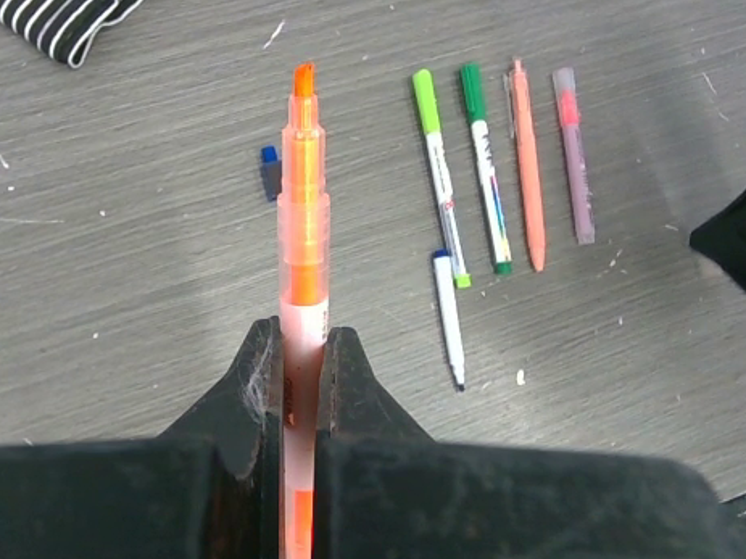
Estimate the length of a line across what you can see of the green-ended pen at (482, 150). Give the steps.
True size ≈ 13.8 cm
Edge pixels: (468, 65), (504, 273)
Apparent size = √((504 − 468)² + (273 − 65)²) = 211 px
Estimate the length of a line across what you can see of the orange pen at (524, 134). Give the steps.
True size ≈ 14.2 cm
Edge pixels: (514, 60), (542, 269)
Apparent size = √((542 − 514)² + (269 − 60)²) = 211 px
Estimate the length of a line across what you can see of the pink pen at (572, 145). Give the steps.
True size ≈ 12.0 cm
Edge pixels: (562, 68), (586, 244)
Apparent size = √((586 − 562)² + (244 − 68)²) = 178 px
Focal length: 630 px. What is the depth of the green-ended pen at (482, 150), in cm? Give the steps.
Depth = focal length × true size / apparent size = 630 × 13.8 / 211 = 41.2 cm
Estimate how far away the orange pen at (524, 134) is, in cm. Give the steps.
Depth = focal length × true size / apparent size = 630 × 14.2 / 211 = 42.4 cm
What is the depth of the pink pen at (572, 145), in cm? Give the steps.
Depth = focal length × true size / apparent size = 630 × 12.0 / 178 = 42.5 cm
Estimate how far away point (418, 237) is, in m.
0.400
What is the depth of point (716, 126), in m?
0.440
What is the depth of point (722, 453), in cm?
40.2
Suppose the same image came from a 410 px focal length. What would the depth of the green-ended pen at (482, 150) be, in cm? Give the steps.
Depth = focal length × true size / apparent size = 410 × 13.8 / 211 = 26.8 cm
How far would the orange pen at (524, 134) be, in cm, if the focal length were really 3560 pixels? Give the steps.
Depth = focal length × true size / apparent size = 3560 × 14.2 / 211 = 239.6 cm
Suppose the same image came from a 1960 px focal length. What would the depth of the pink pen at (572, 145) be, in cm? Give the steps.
Depth = focal length × true size / apparent size = 1960 × 12.0 / 178 = 132.1 cm
